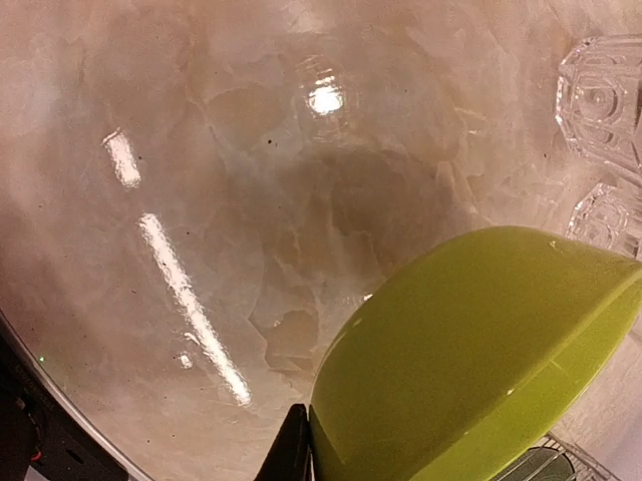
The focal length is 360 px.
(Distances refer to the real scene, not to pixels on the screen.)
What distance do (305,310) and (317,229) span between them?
0.123 feet

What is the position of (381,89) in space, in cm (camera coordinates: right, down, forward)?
(2.2, -5.5, 12.0)

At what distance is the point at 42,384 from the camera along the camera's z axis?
0.139 m

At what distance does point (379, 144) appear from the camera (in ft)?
0.423

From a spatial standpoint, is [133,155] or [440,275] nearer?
[440,275]

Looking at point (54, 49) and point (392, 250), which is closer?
point (54, 49)

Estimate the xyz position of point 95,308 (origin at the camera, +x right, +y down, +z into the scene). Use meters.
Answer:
(-0.098, 0.029, 0.130)

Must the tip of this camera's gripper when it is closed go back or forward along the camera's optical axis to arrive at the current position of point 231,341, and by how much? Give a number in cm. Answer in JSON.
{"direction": "forward", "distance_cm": 5.7}

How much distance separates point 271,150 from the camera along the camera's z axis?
0.122 meters

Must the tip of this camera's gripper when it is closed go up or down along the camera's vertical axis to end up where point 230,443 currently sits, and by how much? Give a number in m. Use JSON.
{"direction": "down", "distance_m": 0.069}

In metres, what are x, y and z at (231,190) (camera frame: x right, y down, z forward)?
(-0.033, -0.018, 0.124)

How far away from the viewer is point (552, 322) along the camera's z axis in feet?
0.161

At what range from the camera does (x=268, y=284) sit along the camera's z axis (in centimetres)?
14.3

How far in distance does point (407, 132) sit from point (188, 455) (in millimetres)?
215

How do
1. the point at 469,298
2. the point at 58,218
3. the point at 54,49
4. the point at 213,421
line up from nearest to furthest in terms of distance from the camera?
the point at 469,298
the point at 54,49
the point at 58,218
the point at 213,421

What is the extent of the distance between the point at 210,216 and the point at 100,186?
4.4 centimetres

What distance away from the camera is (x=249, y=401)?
0.556ft

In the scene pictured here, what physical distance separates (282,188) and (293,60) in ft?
0.152

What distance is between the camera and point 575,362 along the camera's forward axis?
0.101m

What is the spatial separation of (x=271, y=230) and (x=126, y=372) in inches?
4.03

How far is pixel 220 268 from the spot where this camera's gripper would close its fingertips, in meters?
0.071

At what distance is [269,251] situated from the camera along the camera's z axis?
5.40 inches

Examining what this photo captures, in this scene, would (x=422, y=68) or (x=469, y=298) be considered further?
(x=422, y=68)

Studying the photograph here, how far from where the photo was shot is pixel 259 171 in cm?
12.4

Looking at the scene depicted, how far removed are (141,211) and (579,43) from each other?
0.216m

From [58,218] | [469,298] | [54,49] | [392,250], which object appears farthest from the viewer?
[392,250]

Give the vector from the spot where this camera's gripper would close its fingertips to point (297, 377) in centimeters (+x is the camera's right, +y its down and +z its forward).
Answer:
(-1.4, 1.7, 7.4)
